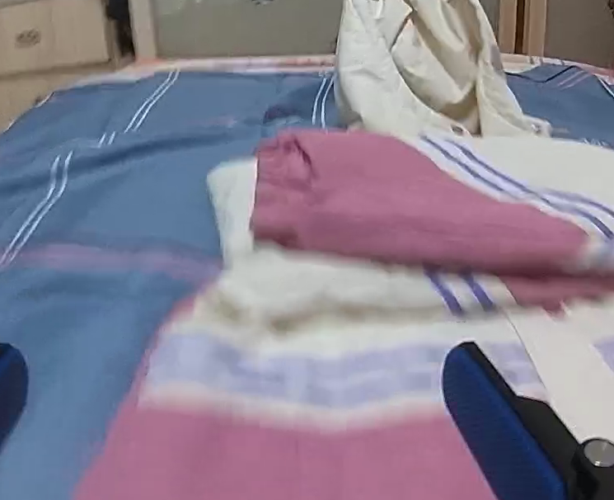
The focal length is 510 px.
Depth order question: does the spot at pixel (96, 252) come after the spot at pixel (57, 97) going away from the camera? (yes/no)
no
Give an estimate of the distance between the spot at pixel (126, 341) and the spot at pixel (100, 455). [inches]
3.7
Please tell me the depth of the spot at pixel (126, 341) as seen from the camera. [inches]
12.4
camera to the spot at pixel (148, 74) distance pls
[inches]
37.9
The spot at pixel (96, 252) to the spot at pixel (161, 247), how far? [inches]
2.3
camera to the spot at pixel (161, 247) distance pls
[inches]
16.5
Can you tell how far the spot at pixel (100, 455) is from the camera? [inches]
9.2
